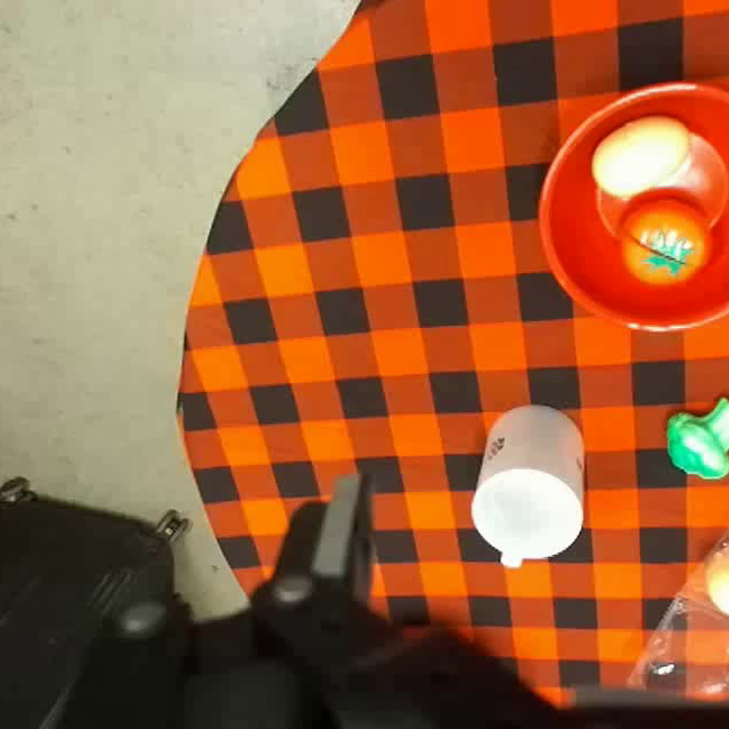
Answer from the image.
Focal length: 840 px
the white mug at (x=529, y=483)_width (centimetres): 7.9
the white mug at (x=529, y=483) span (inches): 5.1
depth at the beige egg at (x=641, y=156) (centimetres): 54.1
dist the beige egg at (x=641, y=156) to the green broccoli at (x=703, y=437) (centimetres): 22.9
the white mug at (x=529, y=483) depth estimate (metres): 0.616
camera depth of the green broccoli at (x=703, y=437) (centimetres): 65.2
